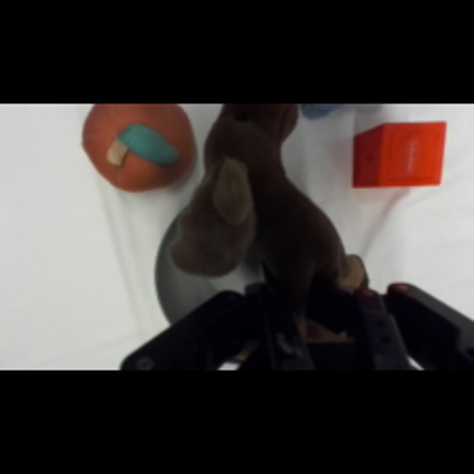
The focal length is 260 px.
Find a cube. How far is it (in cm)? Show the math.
Pixel: (396, 153)
Edge pixels: (399, 123), (399, 185)
Size in the image = 185 − 123 = 62 px
Physical size ≈ 5.2 cm
Distance from the camera = focal length × physical size / size in the image = 260 × 5.2 / 62 = 21.8 cm
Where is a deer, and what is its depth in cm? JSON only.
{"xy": [265, 212], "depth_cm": 12.3}
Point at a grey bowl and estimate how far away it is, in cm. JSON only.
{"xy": [174, 286], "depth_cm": 25.4}
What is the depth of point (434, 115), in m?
0.268
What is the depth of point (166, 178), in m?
0.231
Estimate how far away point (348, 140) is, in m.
0.271
